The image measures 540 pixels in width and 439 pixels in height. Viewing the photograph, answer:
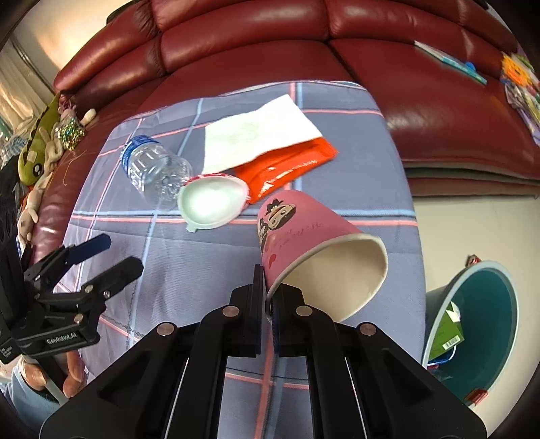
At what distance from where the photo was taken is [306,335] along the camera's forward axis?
69 millimetres

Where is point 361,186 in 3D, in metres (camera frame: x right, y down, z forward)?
(0.098, -0.033, 0.190)

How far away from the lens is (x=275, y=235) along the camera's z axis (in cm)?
11.3

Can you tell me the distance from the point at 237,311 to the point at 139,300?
185 millimetres

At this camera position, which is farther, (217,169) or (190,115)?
(190,115)

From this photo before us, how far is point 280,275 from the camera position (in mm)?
91

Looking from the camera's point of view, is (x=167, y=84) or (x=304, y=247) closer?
(x=304, y=247)

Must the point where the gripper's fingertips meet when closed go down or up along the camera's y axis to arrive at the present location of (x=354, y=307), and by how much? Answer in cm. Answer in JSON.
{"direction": "down", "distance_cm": 2.2}

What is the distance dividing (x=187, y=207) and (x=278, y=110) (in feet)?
0.559

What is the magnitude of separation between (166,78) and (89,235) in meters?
0.749

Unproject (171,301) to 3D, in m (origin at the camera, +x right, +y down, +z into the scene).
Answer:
(-0.095, 0.083, 0.187)

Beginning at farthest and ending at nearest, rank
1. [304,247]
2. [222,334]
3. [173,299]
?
1. [173,299]
2. [304,247]
3. [222,334]

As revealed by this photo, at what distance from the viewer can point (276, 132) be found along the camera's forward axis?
215 millimetres

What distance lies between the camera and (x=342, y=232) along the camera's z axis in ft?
0.291

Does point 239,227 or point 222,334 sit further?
point 239,227

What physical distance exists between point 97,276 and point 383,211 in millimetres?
244

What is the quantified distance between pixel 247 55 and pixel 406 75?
1.621ft

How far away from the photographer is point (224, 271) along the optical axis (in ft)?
0.616

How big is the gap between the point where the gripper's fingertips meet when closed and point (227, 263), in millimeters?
71

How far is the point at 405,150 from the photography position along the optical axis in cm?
32.6

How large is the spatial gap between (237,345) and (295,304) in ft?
0.104

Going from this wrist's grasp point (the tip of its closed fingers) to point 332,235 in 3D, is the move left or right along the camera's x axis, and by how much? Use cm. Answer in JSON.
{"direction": "right", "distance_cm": 2.9}

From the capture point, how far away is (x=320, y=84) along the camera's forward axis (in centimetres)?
26.7

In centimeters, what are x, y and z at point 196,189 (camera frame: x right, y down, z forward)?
(-6.6, -3.0, 19.5)

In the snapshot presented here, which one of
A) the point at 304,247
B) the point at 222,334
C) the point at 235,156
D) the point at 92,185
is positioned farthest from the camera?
the point at 92,185

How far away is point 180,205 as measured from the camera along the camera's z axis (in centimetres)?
19.4

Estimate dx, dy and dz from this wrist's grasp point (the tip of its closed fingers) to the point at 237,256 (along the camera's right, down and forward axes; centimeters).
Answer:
(-2.6, -0.2, 6.2)
